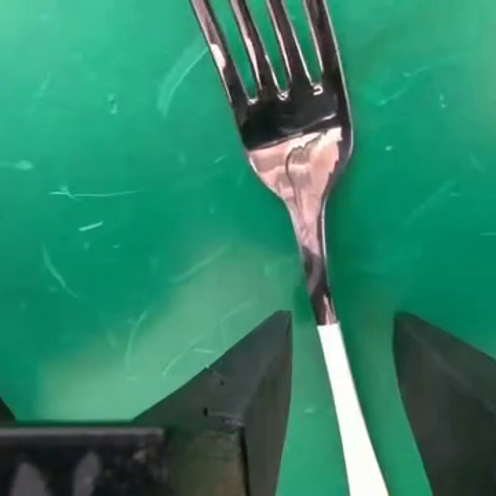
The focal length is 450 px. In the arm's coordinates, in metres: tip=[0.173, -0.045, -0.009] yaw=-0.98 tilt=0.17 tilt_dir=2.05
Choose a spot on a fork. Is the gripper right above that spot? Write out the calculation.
Fork: at (294, 117)
Spot straight below the gripper: (349, 315)
Error right in the picture ≈ -0.013 m
Error up in the picture ≈ 0.049 m
Picture right, in the arm's axes = (cos(yaw), sin(yaw)) = (cos(-0.98), sin(-0.98)) = (0.557, -0.830)
Picture up, in the arm's axes = (-sin(yaw), cos(yaw)) = (0.830, 0.557)
Move = error right × picture right + error up × picture up = -0.013 × (0.557, -0.830) + 0.049 × (0.830, 0.557) = (0.033, 0.038) m
Goal = tip + move = (0.173, -0.045) + (0.033, 0.038) = (0.206, -0.007) m
Distance to move = √(0.033² + 0.038²) = 0.050 m
Lined up (within 0.02 m)? 0.050 ≥ 0.02, so no
